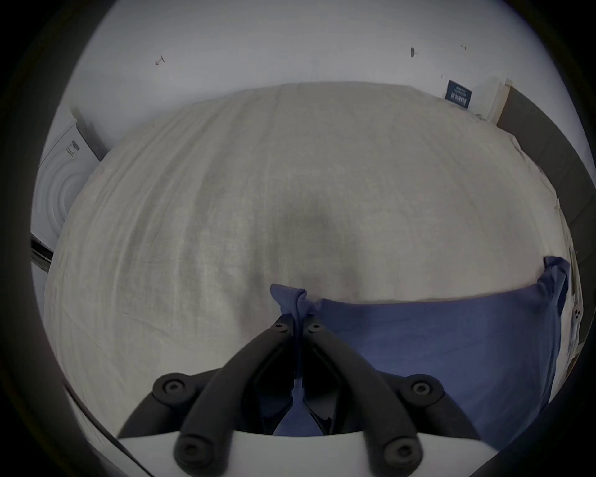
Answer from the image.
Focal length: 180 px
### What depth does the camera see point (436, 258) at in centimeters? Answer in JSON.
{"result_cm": 13.2}

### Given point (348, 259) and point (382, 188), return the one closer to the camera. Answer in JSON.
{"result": "point (348, 259)"}

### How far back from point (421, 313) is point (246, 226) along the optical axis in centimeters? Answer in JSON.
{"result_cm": 5.1}

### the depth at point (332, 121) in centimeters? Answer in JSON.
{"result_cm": 25.0}

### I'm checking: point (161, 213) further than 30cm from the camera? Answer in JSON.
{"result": false}

